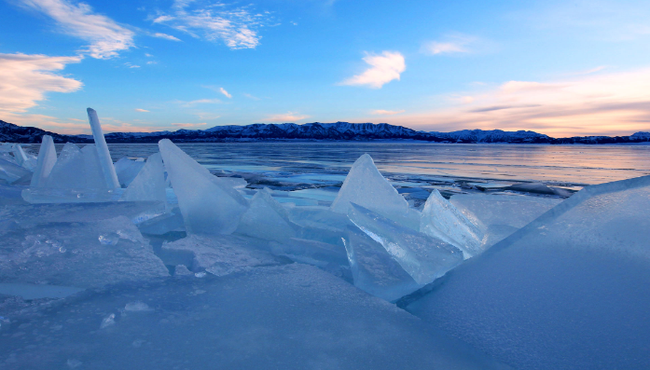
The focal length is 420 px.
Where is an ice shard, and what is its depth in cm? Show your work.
Pixel: (407, 245)
Edge pixels: (348, 212), (450, 268)
Apparent span = sqrt((450 - 348)**2 + (268 - 212)**2) = 116 px
Real span ~ 45.0 cm
Depth = focal length * real span / apparent span = 420 * 45.0 / 116 = 162.9 cm
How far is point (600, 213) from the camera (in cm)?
157.1
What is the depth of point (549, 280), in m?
1.382
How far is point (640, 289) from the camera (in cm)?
127.2
